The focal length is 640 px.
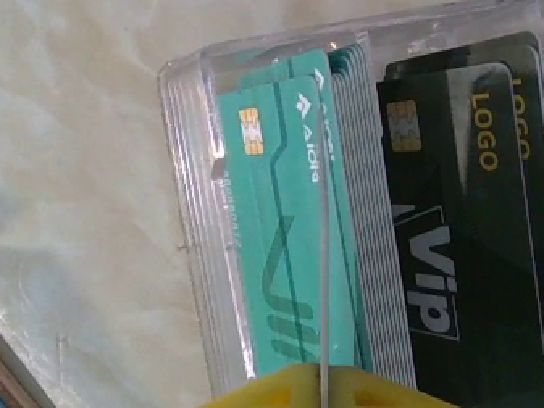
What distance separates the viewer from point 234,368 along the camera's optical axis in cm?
18.5

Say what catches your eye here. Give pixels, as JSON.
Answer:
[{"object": "clear tray", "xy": [210, 250]}, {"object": "thin credit card", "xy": [322, 308]}]

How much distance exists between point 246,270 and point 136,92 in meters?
0.06

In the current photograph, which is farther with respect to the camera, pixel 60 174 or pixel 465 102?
pixel 60 174

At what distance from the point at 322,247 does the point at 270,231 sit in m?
0.03

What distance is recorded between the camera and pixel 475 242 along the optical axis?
12.7cm

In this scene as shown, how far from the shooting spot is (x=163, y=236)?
0.18 m

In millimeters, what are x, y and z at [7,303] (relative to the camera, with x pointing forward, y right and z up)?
(187, -75, -28)

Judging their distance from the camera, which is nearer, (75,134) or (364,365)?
(364,365)

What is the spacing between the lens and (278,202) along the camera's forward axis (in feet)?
0.47

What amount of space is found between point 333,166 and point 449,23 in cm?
7.4

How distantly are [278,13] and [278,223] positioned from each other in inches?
2.49

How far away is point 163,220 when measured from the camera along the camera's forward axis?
182 millimetres

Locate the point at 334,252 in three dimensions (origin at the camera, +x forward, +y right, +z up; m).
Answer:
(0.129, 0.013, -0.010)

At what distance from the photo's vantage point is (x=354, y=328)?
130mm

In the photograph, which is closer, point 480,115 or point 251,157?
point 480,115

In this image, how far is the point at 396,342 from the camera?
12.8 centimetres

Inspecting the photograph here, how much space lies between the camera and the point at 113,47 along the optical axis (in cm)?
17.6
